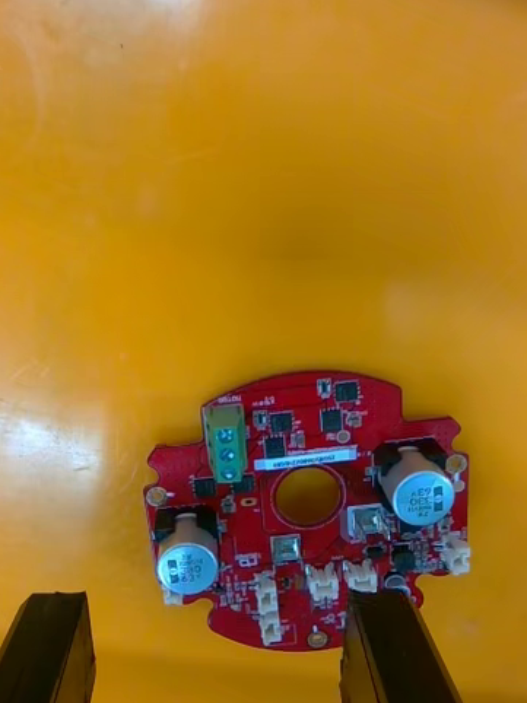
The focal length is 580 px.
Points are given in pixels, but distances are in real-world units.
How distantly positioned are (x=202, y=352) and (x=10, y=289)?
0.164 feet

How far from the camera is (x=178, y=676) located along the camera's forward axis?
204 millimetres

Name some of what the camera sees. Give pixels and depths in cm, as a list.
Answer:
- round red circuit board (308,506): 16.9 cm

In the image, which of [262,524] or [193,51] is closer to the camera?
[193,51]

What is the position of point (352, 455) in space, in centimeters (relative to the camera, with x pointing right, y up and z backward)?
(2.4, -2.9, -16.0)

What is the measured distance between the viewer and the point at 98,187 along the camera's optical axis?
128 mm

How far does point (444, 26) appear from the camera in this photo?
0.12 metres

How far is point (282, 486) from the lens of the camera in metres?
0.16

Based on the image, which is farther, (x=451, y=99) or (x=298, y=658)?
(x=298, y=658)

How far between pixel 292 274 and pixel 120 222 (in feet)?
0.14

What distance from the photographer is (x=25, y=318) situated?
14.0cm

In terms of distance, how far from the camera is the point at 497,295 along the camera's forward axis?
15.0 centimetres

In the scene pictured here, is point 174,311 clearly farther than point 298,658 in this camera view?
No

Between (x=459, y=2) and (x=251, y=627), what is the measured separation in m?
0.17

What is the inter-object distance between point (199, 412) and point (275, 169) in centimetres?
6.7

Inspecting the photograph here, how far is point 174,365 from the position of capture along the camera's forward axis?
0.15 m

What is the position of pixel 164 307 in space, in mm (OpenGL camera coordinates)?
(-25, 11, -142)

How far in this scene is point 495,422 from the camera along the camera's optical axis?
0.552 ft
